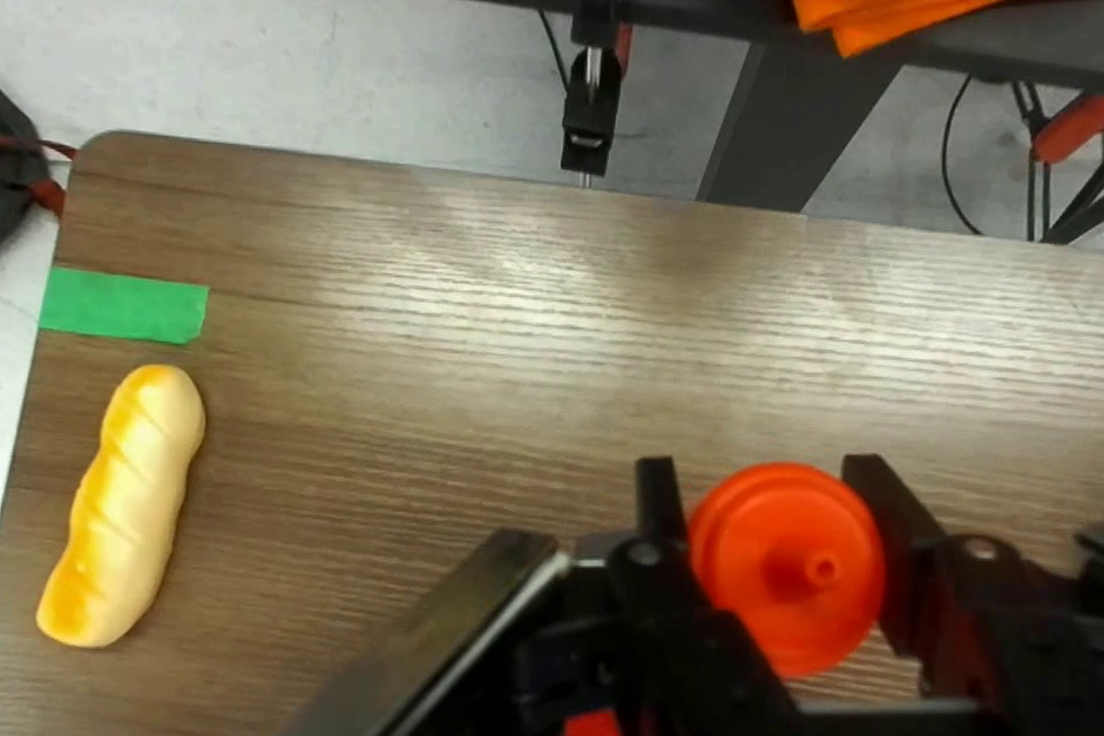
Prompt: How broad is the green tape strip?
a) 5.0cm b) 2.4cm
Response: b) 2.4cm

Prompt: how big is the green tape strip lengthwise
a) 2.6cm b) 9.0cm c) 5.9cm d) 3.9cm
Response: c) 5.9cm

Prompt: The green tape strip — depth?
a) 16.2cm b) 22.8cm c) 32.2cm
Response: c) 32.2cm

